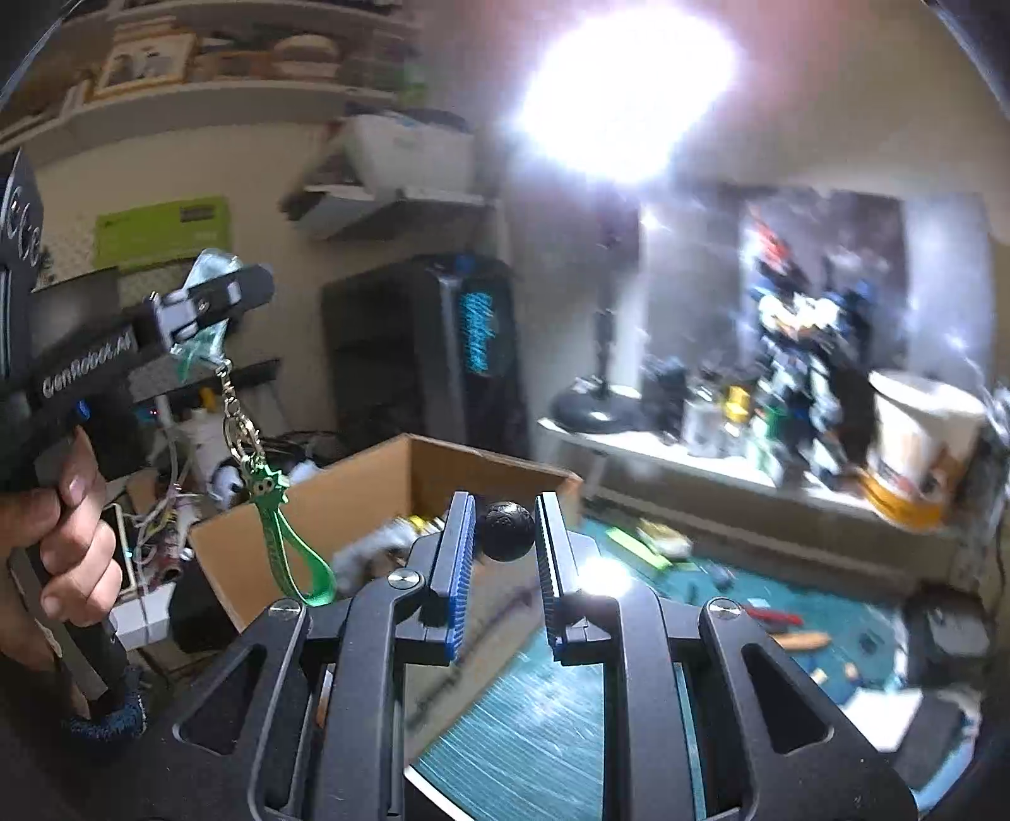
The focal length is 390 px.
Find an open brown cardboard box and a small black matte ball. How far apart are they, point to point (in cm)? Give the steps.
Open brown cardboard box: at (405, 479), depth ≈ 55.1 cm
Small black matte ball: at (506, 528), depth ≈ 11.2 cm
Gap in the image plane ≈ 15.7 cm
Depth gap = 55.1 − 11.2 = 43.9 cm
Straight-line distance = √(gap in the image plane² + depth gap²) = √(15.7² + 43.9²) = 46.6 cm
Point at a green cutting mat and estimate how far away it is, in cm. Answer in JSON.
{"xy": [538, 727], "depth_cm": 26.1}
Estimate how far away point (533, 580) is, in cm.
34.4
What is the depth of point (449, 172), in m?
0.628
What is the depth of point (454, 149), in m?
0.620
